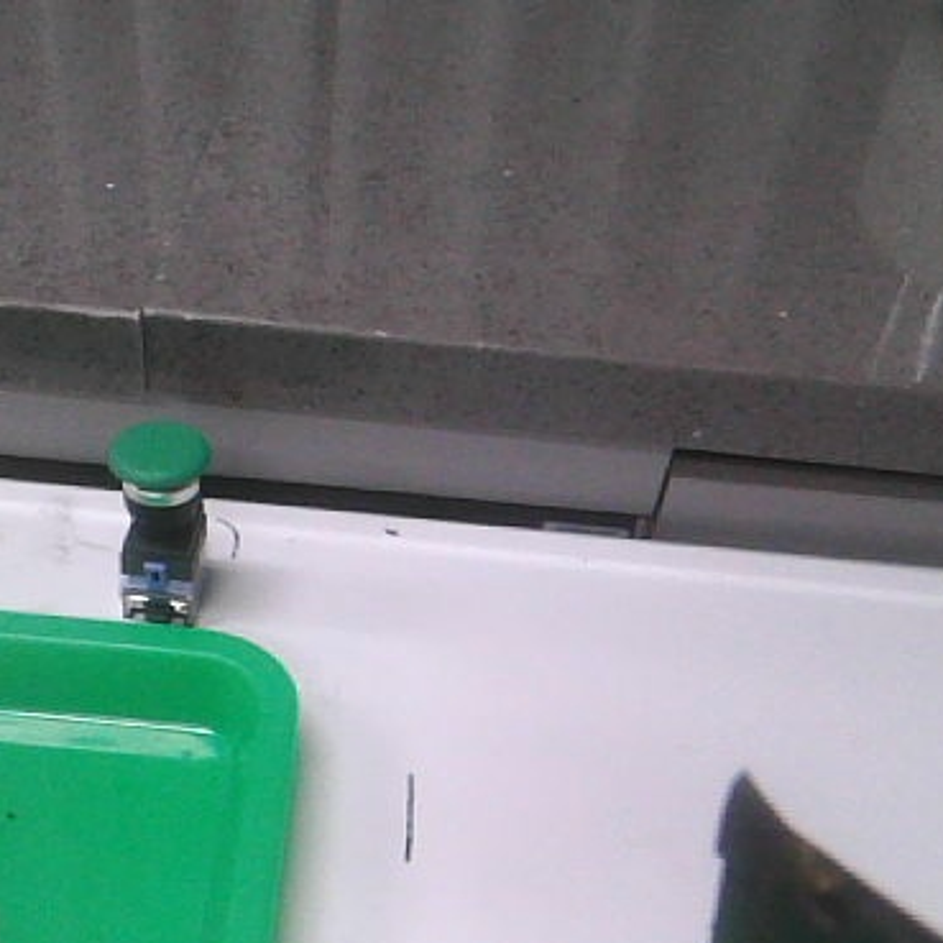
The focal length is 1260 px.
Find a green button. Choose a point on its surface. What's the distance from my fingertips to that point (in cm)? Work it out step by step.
Where the fingertips would meet: pixel (348, 929), depth ≈ 11.7 cm
Green button: pixel (157, 453), depth ≈ 47.0 cm
Ahead = object depth − fingertip depth = 47.0 − 11.7 = 35.3 cm
Right of the fingertips ≈ -6.2 cm
Down from the fingertips ≈ -8.1 cm
Distance = √(ahead² + right² + down²) = √(35.3² + (-6.2)² + (-8.1)²) = 36.7 cm
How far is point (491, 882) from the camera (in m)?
0.42
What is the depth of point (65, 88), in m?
0.67
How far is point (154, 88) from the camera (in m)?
0.67
